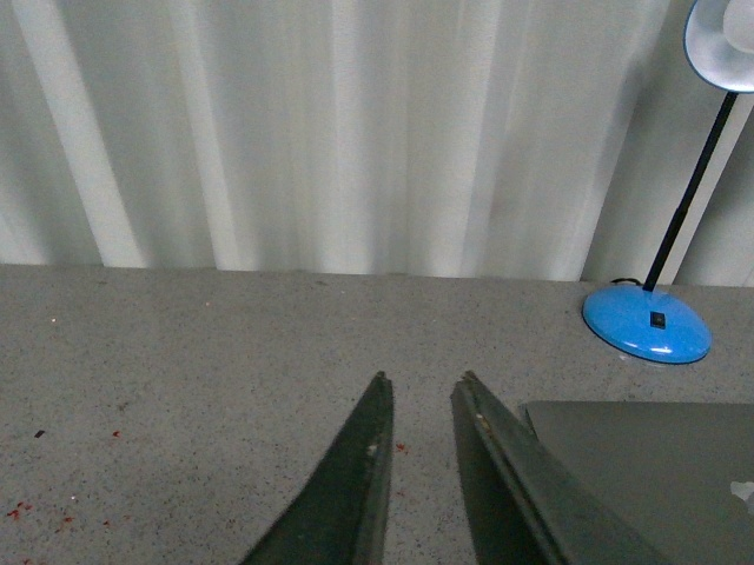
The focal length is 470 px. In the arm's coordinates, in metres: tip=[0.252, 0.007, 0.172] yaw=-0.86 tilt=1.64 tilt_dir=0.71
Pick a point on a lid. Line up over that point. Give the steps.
Lid: at (661, 464)
Where the gripper would land: below the image
Offset right in the image: about 0.234 m
Offset up in the image: about 0.198 m
Image right, in the arm's axes = (cos(yaw), sin(yaw)) = (cos(-0.86), sin(-0.86)) = (0.652, -0.758)
Image up, in the arm's axes = (-sin(yaw), cos(yaw)) = (0.758, 0.652)
Move = offset right * image right + offset up * image up = 0.234 * (0.652, -0.758) + 0.198 * (0.758, 0.652) = (0.303, -0.048) m
Target = tip + move = (0.252, 0.007) + (0.303, -0.048) = (0.555, -0.041) m
Length of the move = sqrt(0.303^2 + (-0.048)^2) = 0.307 m
Lined up before moving (within 0.02 m)? 0.307 >= 0.02, so no
